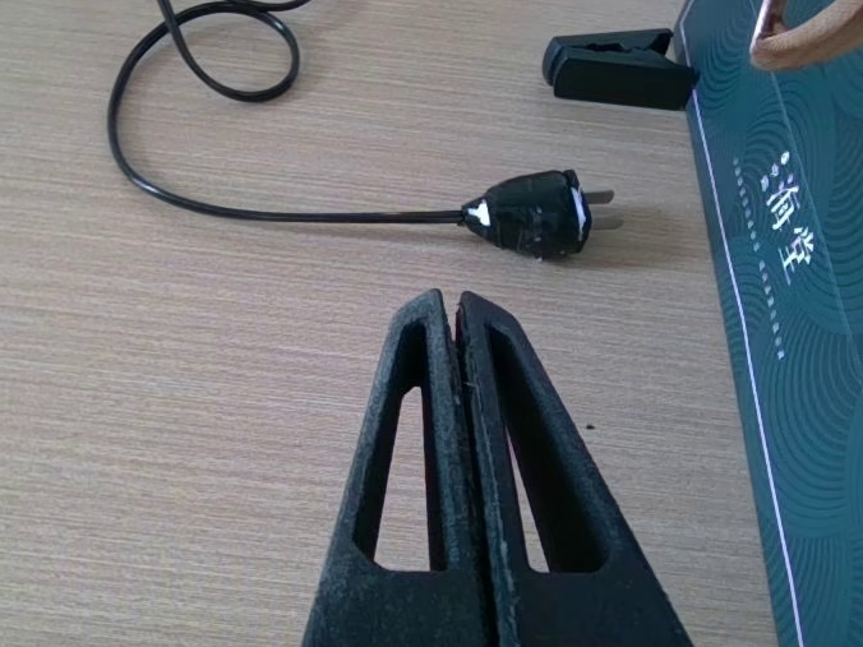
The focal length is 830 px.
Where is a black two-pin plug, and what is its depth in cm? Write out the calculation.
Pixel: (535, 218)
Edges: (532, 175), (548, 258)
Span in pixels = sqrt((548 - 532)**2 + (258 - 175)**2) = 85 px
Actual span ~ 3.4 cm
Depth = focal length * actual span / span in pixels = 830 * 3.4 / 85 = 33.2 cm
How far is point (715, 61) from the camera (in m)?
0.37
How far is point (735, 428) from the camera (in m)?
0.32
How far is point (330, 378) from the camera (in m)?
0.30
